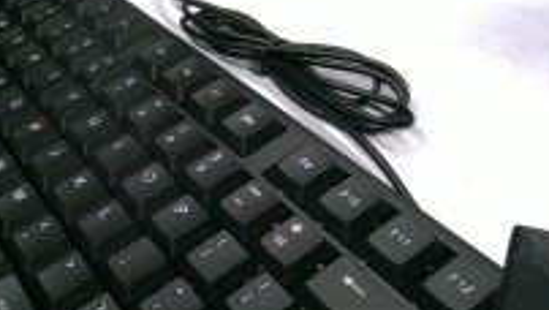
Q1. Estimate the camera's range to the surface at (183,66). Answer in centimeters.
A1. About 22.8 centimeters.

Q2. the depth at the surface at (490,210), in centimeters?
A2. About 19.7 centimeters.

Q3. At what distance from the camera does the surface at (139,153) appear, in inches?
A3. About 7.7 inches.

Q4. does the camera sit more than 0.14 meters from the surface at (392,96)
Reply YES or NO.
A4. YES.

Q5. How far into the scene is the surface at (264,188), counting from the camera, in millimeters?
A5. About 182 millimeters.

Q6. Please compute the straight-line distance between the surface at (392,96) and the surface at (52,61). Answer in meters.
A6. About 0.141 meters.

